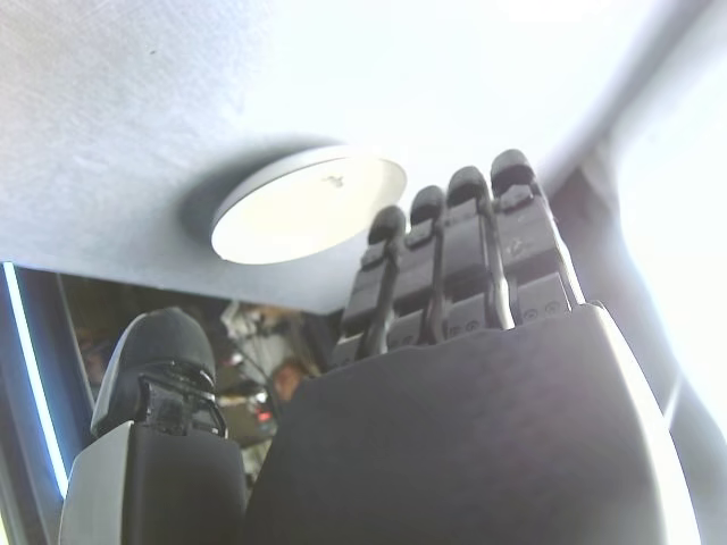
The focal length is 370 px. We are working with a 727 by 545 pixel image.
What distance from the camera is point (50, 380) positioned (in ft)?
1.642

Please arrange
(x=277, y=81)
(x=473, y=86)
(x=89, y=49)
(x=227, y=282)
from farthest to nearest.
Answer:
(x=227, y=282) > (x=473, y=86) > (x=277, y=81) > (x=89, y=49)

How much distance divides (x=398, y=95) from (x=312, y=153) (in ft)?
0.256

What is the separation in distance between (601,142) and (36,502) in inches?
35.46

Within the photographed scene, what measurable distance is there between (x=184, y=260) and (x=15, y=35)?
0.263 m

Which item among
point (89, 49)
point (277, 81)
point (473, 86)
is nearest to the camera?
point (89, 49)

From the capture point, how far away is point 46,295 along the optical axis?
0.551 m

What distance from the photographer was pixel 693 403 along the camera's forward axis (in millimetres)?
654

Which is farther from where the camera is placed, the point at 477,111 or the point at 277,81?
the point at 477,111

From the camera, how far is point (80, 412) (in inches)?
20.23

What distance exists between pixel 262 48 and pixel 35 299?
0.582m

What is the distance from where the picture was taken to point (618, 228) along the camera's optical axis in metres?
0.639

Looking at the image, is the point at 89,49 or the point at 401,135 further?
the point at 401,135

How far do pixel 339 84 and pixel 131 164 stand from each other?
0.459 ft

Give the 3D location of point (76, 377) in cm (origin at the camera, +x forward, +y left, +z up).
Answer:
(53.4, 45.1, -12.8)

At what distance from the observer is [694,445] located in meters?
0.652

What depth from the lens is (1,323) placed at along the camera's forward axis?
0.481 m

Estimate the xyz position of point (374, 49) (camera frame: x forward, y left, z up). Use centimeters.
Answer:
(22.8, 0.9, 14.7)

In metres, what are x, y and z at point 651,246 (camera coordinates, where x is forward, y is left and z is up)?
(0.581, -0.410, 0.066)

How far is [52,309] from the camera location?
1.805ft

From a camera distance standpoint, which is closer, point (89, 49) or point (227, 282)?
point (89, 49)

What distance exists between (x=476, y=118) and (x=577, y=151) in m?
0.323

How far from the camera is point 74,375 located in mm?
531
